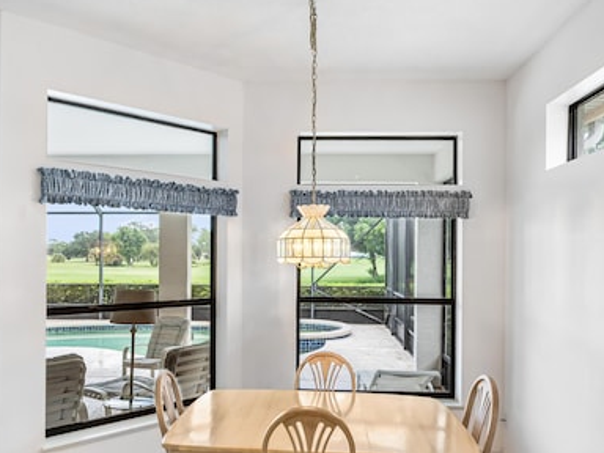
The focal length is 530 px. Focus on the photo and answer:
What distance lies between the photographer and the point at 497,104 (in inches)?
154

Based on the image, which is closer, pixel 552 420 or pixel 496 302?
pixel 552 420

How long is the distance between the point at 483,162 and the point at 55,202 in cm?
289

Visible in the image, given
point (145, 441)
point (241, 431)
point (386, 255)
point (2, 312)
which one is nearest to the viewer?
point (241, 431)

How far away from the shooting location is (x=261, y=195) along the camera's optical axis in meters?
3.93

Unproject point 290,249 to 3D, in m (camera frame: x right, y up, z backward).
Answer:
(-0.06, -0.11, -2.50)

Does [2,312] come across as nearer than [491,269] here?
Yes

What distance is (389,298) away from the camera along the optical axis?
4024 millimetres

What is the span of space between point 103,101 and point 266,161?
1203mm

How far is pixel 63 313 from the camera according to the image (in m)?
3.17

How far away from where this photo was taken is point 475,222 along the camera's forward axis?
3882 millimetres

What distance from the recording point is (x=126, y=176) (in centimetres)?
335

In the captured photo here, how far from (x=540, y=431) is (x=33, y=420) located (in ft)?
9.74

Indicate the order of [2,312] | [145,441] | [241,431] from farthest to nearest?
[145,441] → [2,312] → [241,431]

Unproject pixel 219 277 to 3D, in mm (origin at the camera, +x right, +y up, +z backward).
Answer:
(-600, -374, -3827)

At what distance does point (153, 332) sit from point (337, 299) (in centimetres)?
137

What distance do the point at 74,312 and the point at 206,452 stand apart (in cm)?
149

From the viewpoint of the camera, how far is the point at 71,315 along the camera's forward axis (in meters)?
3.21

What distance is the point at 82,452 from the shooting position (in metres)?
3.10

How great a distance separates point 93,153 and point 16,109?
528 millimetres

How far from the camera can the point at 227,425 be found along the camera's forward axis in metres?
2.45

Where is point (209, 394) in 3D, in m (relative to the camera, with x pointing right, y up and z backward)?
(-0.53, -0.96, -3.00)

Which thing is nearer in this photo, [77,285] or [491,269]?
[77,285]
